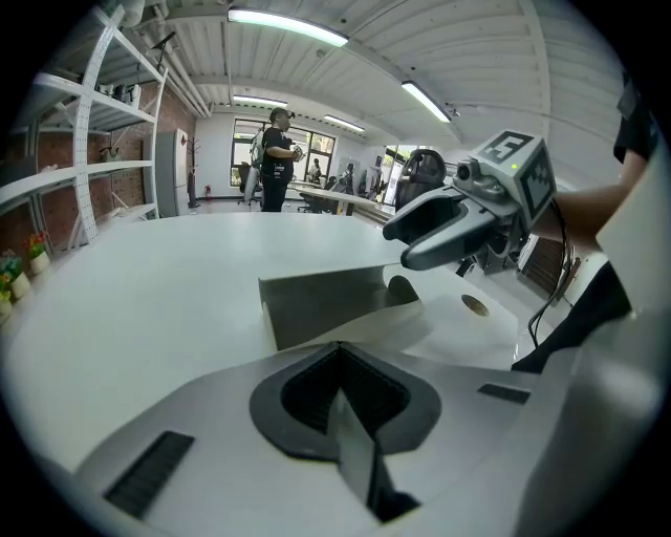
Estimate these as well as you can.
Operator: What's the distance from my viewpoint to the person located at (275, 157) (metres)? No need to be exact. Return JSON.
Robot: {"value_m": 1.53}
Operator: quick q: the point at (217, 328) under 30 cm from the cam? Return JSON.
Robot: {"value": true}
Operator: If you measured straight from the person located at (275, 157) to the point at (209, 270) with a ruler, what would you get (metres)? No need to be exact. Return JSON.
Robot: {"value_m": 1.90}
